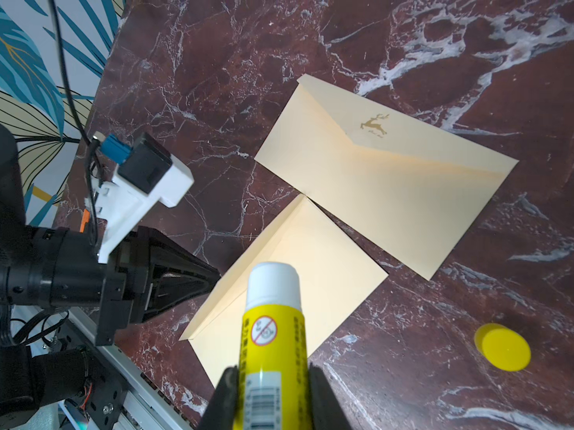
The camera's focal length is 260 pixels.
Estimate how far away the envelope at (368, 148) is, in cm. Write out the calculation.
True size ≈ 22.1 cm
Opposite edges: (292, 95), (473, 221)
Apparent size = √((473 - 292)² + (221 - 95)²) = 221 px
Distance from the camera = focal length · true size / apparent size = 260 · 22.1 / 221 = 26.0 cm
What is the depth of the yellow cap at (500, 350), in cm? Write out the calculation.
True size ≈ 2.5 cm
Opposite edges: (493, 365), (511, 330)
Apparent size = √((511 - 493)² + (365 - 330)²) = 39 px
Distance from the camera = focal length · true size / apparent size = 260 · 2.5 / 39 = 16.7 cm
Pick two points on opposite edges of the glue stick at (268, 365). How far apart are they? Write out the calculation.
True size ≈ 2.3 cm
Opposite edges: (239, 365), (307, 365)
Apparent size = 307 - 239 = 68 px
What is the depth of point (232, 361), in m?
0.30
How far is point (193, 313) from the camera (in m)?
0.33
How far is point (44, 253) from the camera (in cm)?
19.0
